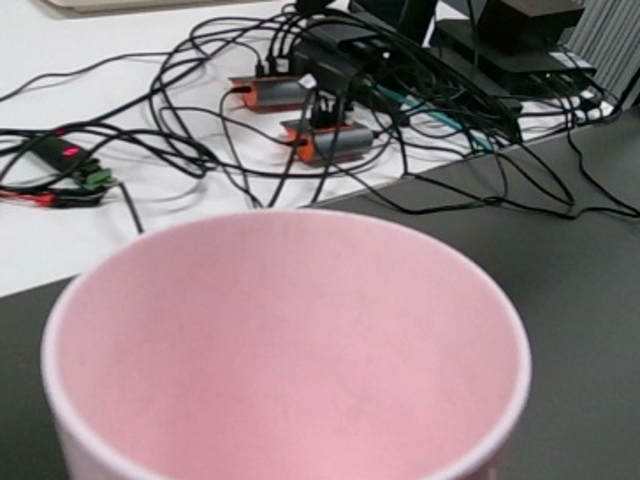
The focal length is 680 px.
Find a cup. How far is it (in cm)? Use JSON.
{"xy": [287, 391], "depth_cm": 15.0}
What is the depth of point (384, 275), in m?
0.14
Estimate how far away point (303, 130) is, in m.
0.77
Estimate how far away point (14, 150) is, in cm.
62.7
